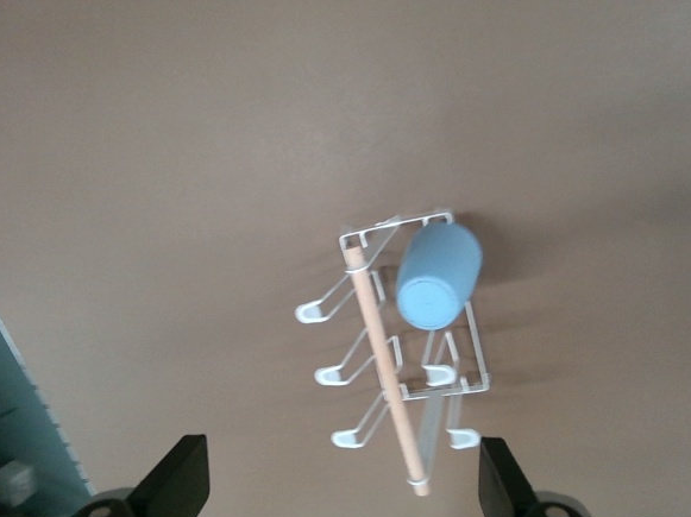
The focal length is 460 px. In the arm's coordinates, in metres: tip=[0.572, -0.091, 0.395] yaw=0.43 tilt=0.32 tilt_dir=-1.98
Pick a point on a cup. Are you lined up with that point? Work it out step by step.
Cup: pixel (439, 277)
Where the gripper would land: (428, 279)
Error right in the image: about 0.008 m
Error up in the image: about 0.002 m
Image right, in the arm's axes = (cos(yaw), sin(yaw)) = (cos(0.43), sin(0.43)) = (0.909, 0.417)
Image up, in the arm's axes = (-sin(yaw), cos(yaw)) = (-0.417, 0.909)
Move = error right * image right + error up * image up = 0.008 * (0.909, 0.417) + 0.002 * (-0.417, 0.909) = (0.006, 0.005) m
Target = tip + move = (0.572, -0.091) + (0.006, 0.005) = (0.578, -0.086) m
Distance to move = sqrt(0.006^2 + 0.005^2) = 0.008 m
Lined up (within 0.02 m)? 0.008 < 0.02, so yes
